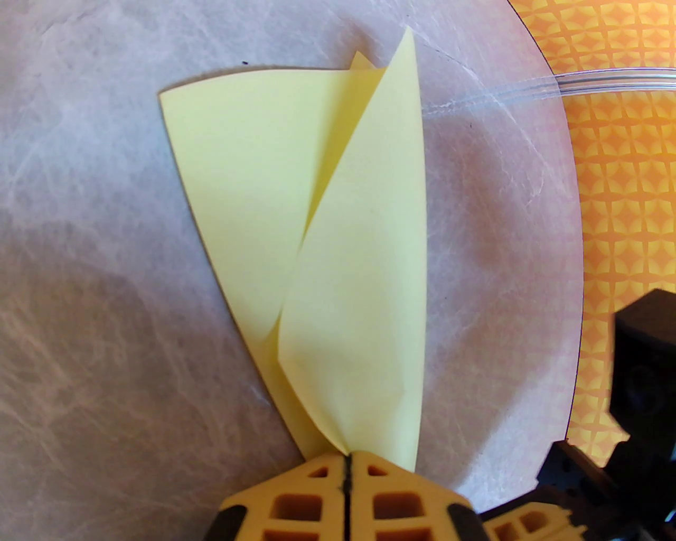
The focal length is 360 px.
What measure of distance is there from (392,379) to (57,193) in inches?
3.89

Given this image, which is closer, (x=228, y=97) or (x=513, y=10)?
(x=228, y=97)

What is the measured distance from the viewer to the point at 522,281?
21.1 cm

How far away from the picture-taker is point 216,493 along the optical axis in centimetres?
6.9

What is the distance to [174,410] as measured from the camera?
0.064m

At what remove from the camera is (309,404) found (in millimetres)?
86

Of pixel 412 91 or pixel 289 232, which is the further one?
pixel 412 91

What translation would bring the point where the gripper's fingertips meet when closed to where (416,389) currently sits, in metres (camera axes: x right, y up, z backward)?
(0.033, 0.009, -0.025)

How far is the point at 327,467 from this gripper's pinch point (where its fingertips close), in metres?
0.014

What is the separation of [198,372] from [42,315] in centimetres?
3.5

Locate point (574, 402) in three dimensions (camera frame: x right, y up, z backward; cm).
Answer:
(47.5, -23.7, -55.3)

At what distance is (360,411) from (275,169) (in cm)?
6.8

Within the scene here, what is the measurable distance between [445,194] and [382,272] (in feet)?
0.189

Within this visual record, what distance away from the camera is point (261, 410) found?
7.9cm

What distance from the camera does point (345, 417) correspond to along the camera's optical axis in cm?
9.3

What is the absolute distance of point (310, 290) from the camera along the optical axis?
86 millimetres

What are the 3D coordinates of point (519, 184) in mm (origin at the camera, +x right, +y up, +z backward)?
(124, 68, -210)

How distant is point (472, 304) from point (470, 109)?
10.0cm

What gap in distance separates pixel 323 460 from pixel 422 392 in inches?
2.23

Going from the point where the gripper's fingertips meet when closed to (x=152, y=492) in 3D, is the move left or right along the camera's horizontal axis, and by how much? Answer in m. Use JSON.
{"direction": "left", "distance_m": 0.035}

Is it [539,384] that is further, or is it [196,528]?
[539,384]

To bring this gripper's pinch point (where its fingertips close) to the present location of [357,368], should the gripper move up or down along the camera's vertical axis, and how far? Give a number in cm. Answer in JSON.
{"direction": "up", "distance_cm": 2.3}

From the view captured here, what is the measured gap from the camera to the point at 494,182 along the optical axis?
6.87 inches

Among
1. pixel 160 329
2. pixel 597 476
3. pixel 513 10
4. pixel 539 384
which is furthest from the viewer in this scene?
pixel 513 10

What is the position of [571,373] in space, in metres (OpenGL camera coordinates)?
(0.352, -0.133, -0.430)

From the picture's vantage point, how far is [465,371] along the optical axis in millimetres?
152

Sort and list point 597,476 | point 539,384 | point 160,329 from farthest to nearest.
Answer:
1. point 539,384
2. point 597,476
3. point 160,329
